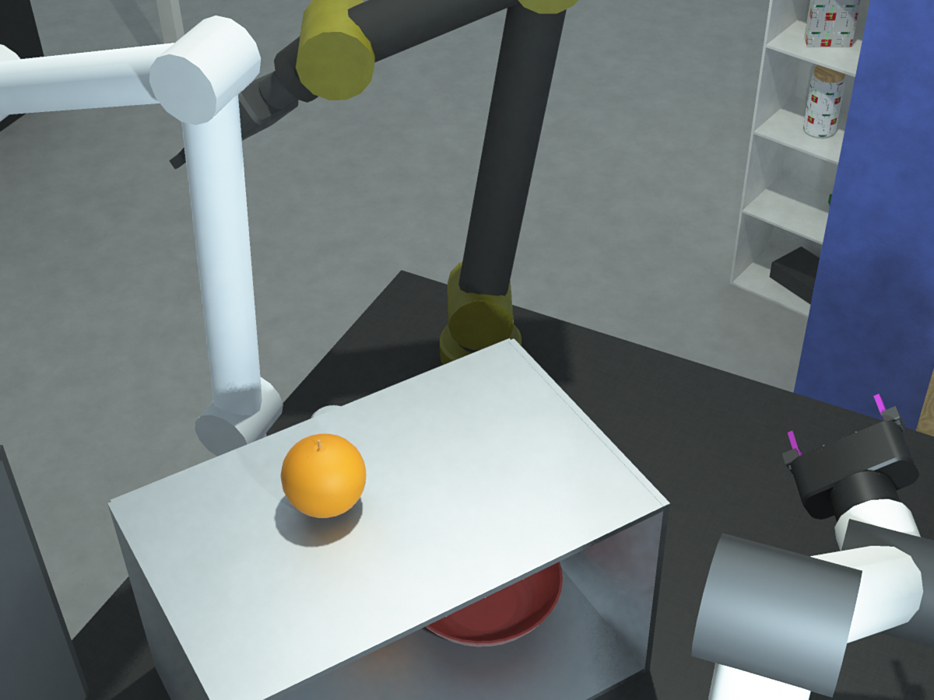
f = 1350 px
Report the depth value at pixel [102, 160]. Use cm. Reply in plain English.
From the look of it, pixel [102, 160] is 366 centimeters from the camera.
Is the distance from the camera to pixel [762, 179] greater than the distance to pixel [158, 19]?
nope
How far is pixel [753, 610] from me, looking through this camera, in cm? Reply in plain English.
Along the camera's viewing axis, pixel [753, 610] is 95 centimeters out.
